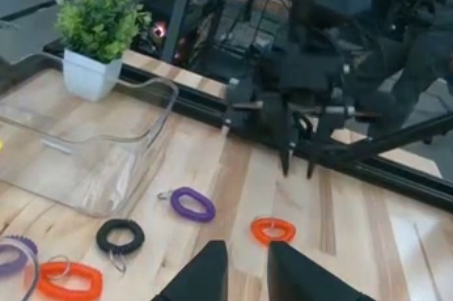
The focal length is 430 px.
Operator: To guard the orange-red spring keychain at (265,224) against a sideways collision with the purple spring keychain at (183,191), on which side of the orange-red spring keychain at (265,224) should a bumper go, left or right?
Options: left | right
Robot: left
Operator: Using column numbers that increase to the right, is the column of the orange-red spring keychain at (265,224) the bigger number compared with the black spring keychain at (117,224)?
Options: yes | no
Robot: yes
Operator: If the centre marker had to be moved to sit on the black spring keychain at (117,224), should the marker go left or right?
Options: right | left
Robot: left
